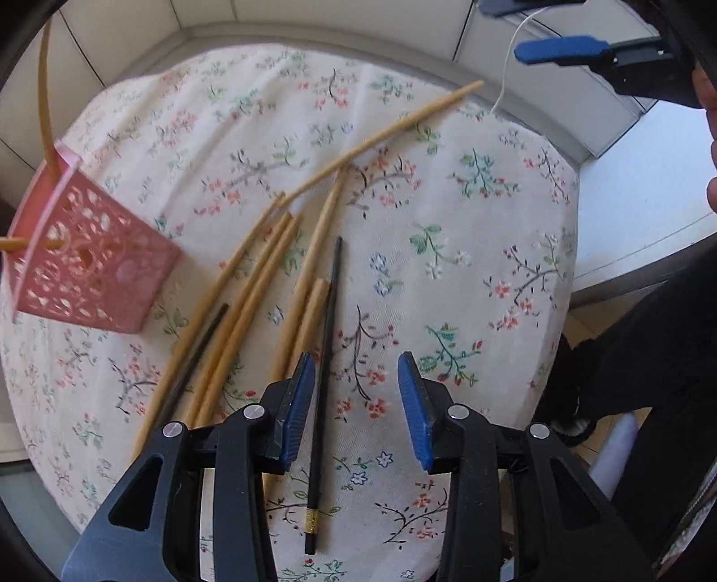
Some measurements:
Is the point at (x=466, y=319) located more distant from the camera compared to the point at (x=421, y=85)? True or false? false
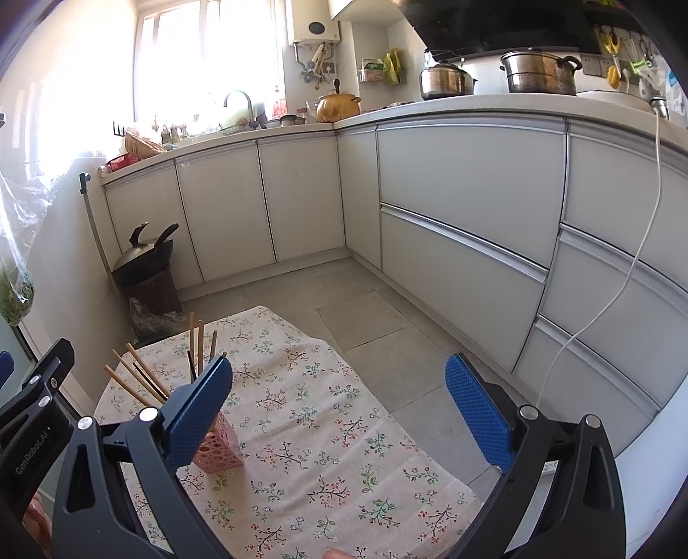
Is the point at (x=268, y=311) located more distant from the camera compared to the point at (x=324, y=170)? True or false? false
